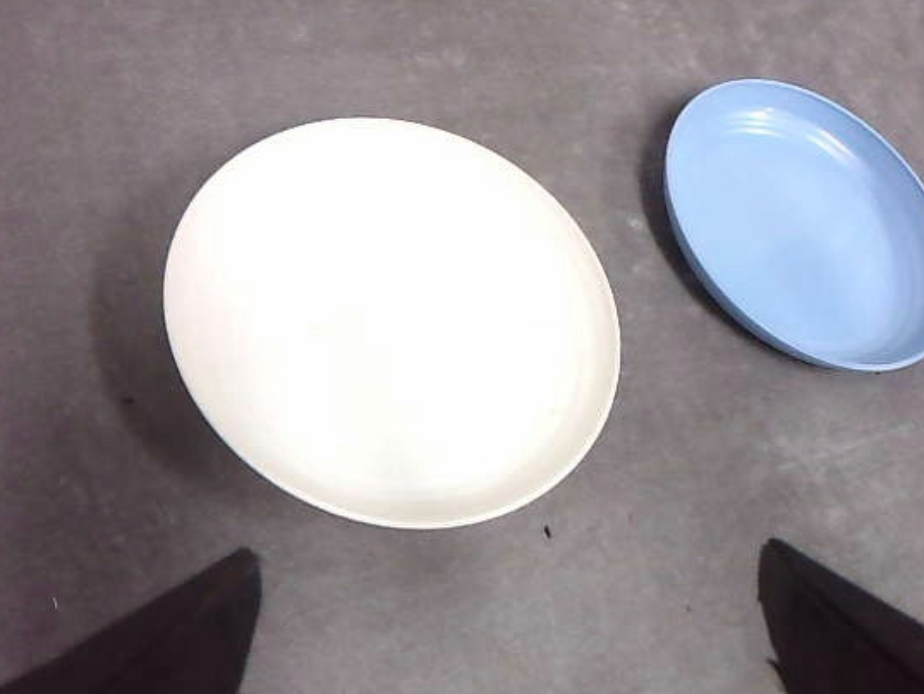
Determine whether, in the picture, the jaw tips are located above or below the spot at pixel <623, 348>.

below

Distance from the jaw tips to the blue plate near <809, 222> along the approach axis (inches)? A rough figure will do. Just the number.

15

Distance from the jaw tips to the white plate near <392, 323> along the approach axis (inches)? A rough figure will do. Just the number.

10

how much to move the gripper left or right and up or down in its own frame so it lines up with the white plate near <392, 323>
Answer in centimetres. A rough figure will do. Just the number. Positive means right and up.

[-6, -3]

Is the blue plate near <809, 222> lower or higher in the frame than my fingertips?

higher

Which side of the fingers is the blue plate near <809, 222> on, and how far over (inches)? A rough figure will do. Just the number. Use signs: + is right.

7

